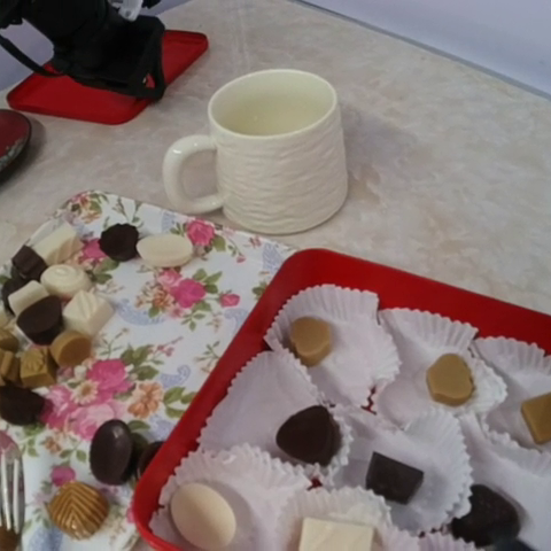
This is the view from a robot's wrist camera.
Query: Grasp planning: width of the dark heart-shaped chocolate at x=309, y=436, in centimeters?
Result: About 2.9cm, judging by the image.
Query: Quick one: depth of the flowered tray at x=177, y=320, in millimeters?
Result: Around 383mm.
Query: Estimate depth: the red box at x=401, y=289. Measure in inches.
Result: It's roughly 12.5in from the lens.
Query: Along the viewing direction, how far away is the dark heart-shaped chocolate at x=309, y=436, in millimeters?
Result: I'd estimate 288mm.
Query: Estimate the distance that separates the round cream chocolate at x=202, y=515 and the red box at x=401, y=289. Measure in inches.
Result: My estimate is 6.4in.
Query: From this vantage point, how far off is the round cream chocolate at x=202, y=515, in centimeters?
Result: 27.8cm or so.
